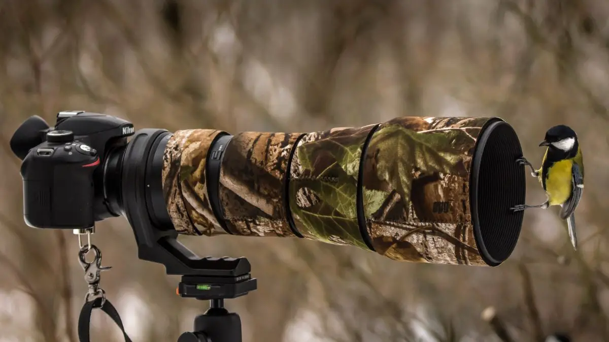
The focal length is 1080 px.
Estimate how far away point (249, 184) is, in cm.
95.8
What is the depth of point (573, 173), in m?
0.94
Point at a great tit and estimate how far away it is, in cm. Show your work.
Pixel: (560, 175)
Endpoints: (559, 125), (575, 248)
Size in the image = sqrt((575 - 559)^2 + (248 - 125)^2) = 124 px
True size ≈ 10.9 cm
Depth = focal length * true size / size in the image = 1080 * 10.9 / 124 = 94.9 cm
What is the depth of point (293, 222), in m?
0.95
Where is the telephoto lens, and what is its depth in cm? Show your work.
Pixel: (342, 187)
Endpoints: (110, 168), (521, 193)
Size in the image = sqrt((521 - 110)^2 + (193 - 168)^2) = 412 px
True size ≈ 35.0 cm
Depth = focal length * true size / size in the image = 1080 * 35.0 / 412 = 91.7 cm
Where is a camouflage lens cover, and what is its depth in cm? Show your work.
Pixel: (422, 190)
Endpoints: (420, 118), (423, 261)
Size in the image = sqrt((423 - 420)^2 + (261 - 118)^2) = 143 px
True size ≈ 11.6 cm
Depth = focal length * true size / size in the image = 1080 * 11.6 / 143 = 87.6 cm
